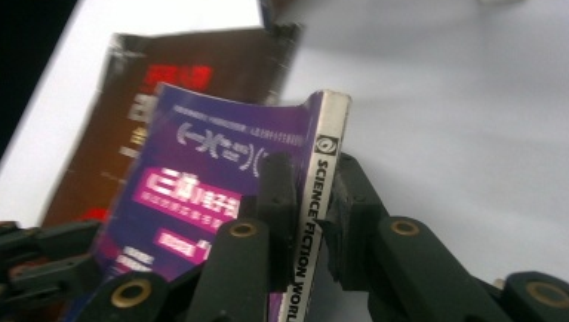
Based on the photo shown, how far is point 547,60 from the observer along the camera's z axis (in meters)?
0.126

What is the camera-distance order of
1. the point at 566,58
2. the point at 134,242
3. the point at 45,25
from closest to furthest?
the point at 566,58 → the point at 134,242 → the point at 45,25

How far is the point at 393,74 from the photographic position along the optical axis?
15.7cm

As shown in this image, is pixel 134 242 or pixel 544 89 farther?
pixel 134 242

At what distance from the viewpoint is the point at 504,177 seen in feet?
0.396

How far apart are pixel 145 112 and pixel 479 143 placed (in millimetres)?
228

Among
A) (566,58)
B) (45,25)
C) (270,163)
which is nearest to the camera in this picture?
(270,163)

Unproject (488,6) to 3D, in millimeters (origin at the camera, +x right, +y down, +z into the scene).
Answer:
(91, -69, 144)

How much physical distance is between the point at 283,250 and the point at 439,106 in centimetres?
10.4

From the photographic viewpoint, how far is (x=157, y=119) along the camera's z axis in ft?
0.724

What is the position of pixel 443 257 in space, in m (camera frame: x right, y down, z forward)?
(0.030, 0.018, 0.061)

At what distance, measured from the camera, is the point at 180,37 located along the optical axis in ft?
0.857

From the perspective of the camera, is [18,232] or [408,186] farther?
[18,232]

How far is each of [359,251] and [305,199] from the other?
1.8 cm

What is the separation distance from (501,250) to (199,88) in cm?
19.6

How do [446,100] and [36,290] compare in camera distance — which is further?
[36,290]

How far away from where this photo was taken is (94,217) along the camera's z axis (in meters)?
0.247

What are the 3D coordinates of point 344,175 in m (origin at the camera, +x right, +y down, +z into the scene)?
(0.016, 0.004, 0.088)

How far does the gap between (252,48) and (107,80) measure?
0.175 metres

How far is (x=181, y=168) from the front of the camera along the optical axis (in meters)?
0.196

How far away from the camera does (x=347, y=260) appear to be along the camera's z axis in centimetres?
7.8

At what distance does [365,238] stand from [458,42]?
116 millimetres

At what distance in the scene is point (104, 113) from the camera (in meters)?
0.288
